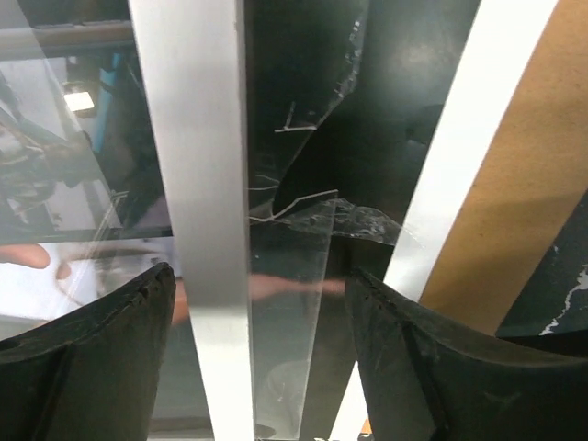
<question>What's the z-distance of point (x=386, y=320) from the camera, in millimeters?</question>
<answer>Maybe 102 millimeters.</answer>
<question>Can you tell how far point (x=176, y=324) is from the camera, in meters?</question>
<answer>0.179 meters, roughly.</answer>
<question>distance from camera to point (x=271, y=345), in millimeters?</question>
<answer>187 millimeters from the camera.</answer>
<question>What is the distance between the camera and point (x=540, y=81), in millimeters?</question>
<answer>Maybe 112 millimeters.</answer>
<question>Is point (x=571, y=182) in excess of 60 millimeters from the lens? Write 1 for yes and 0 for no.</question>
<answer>1</answer>
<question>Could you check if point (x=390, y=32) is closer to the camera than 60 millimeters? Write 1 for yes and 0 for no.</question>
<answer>0</answer>
